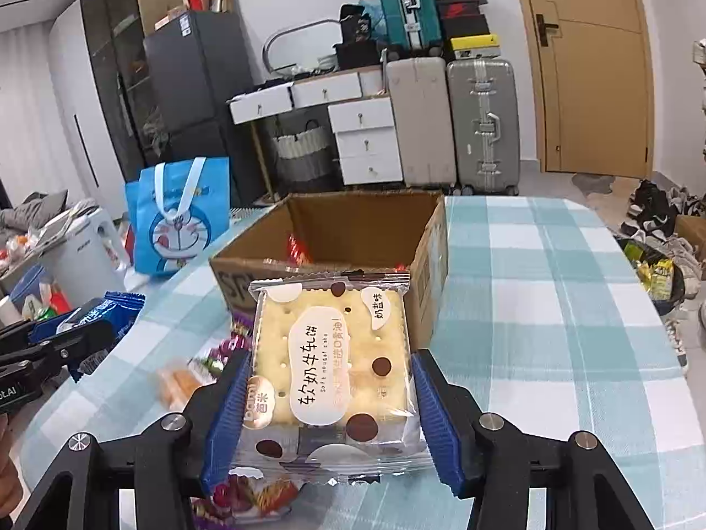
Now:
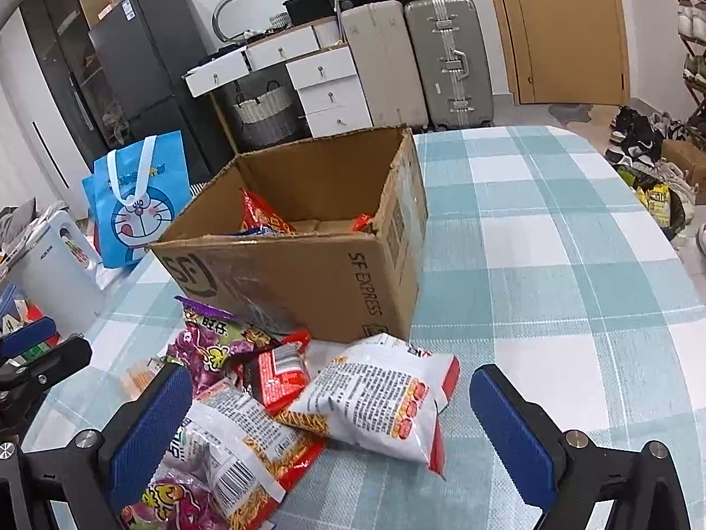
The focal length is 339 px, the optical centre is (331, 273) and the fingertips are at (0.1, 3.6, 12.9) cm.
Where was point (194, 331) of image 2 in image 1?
[238, 341]
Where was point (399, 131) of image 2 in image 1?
[435, 198]
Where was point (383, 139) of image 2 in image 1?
[421, 202]
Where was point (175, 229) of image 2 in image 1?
[232, 250]
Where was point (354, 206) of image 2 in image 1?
[390, 255]
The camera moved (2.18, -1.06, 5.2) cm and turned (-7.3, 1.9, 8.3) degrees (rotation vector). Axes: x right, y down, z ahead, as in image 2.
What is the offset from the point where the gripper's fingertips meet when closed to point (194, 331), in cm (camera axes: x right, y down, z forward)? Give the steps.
Match in image 1: (238, 341)
Lens distortion: too large to triangulate
Depth ≈ 25.3 cm
Right of the camera ≈ -11.1 cm
Down from the camera ≈ 4.7 cm
From the fingertips = (right, down, depth) − fingertips = (-11.1, 4.7, 25.3) − (0.1, 3.6, 12.9) = (-11.2, 1.1, 12.4) cm
Between the fingers? no
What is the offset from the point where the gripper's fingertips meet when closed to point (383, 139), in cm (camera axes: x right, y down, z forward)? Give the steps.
Match in image 1: (421, 202)
Lens distortion: too large to triangulate
Depth ≈ 30.2 cm
Right of the camera ≈ 4.9 cm
Down from the camera ≈ -12.8 cm
From the fingertips = (right, down, depth) − fingertips = (4.9, -12.8, 30.2) − (0.1, 3.6, 12.9) = (4.8, -16.4, 17.3) cm
Between the fingers? no
